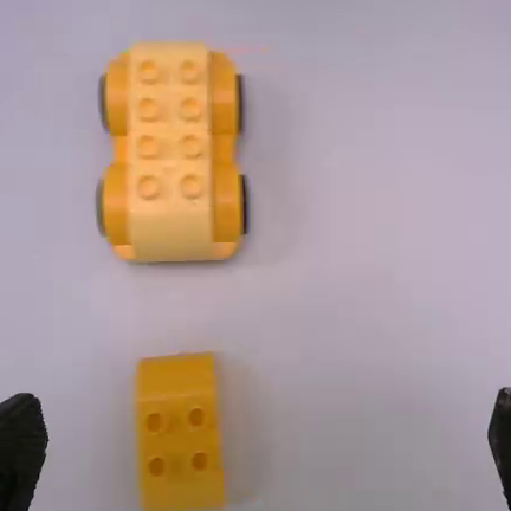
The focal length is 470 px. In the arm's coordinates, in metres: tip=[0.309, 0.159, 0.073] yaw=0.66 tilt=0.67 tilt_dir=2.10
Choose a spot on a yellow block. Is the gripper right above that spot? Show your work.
Yellow block: pixel (181, 473)
Spot straight below the gripper: (240, 379)
Offset right in the picture ≈ -0.023 m
Offset up in the picture ≈ -0.033 m
Picture right, in the arm's axes = (cos(yaw), sin(yaw)) = (cos(0.66), sin(0.66)) = (0.790, 0.613)
Picture up, in the arm's axes = (-sin(yaw), cos(yaw)) = (-0.613, 0.790)
Move = offset right × picture right + offset up × picture up = -0.023 × (0.790, 0.613) + (-0.033) × (-0.613, 0.790) = (0.002, -0.040) m
Target = tip + move = (0.309, 0.159) + (0.002, -0.040) = (0.311, 0.119) m
Length of the move = √(0.002² + (-0.040)²) = 0.040 m
Lined up (within 0.02 m)? 0.040 ≥ 0.02, so no
